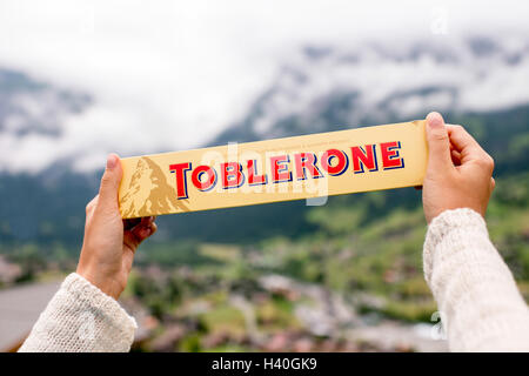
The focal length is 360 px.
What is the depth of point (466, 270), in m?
0.233
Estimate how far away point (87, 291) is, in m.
0.298
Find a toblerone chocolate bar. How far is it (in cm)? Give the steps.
Position in the image: (274, 169)
Opposite edges: (121, 190), (427, 150)
Apparent size = sqrt((427 - 121)**2 + (190 - 150)**2) = 309 px
Actual size ~ 29.5 cm
Depth = focal length * actual size / apparent size = 360 * 29.5 / 309 = 34.4 cm
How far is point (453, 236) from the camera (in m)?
0.250
